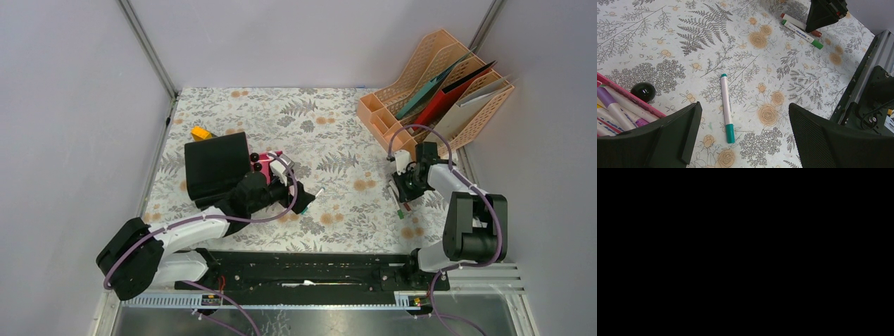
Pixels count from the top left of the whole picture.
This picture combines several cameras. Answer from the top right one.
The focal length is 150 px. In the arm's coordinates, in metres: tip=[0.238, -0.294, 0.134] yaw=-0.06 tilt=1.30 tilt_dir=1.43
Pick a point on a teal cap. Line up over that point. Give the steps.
Teal cap: pixel (730, 134)
Where the gripper would land: (724, 124)
Offset right in the picture ~ 0.010 m
Offset up in the picture ~ -0.016 m
Picture right, in the arm's axes = (cos(yaw), sin(yaw)) = (cos(-0.06), sin(-0.06)) = (0.998, -0.060)
Picture up, in the arm's axes = (-sin(yaw), cos(yaw)) = (0.060, 0.998)
Move = offset right * picture right + offset up * picture up = 0.010 * (0.998, -0.060) + (-0.016) * (0.060, 0.998) = (0.009, -0.017) m
Target = tip + move = (0.238, -0.294) + (0.009, -0.017) = (0.247, -0.311) m
Length of the move = sqrt(0.009**2 + (-0.017)**2) = 0.019 m
Lined up already (within 0.02 m)? 0.019 < 0.02, so yes
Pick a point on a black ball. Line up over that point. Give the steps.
Black ball: pixel (643, 91)
Where the gripper would land: (724, 124)
Offset right in the picture ~ -0.120 m
Offset up in the picture ~ 0.034 m
Picture right, in the arm's axes = (cos(yaw), sin(yaw)) = (cos(-0.06), sin(-0.06)) = (0.998, -0.060)
Picture up, in the arm's axes = (-sin(yaw), cos(yaw)) = (0.060, 0.998)
Move = offset right * picture right + offset up * picture up = -0.120 * (0.998, -0.060) + 0.034 * (0.060, 0.998) = (-0.118, 0.041) m
Target = tip + move = (0.238, -0.294) + (-0.118, 0.041) = (0.120, -0.253) m
Length of the move = sqrt((-0.118)**2 + 0.041**2) = 0.125 m
Lined up already (within 0.02 m)? 0.125 >= 0.02, so no
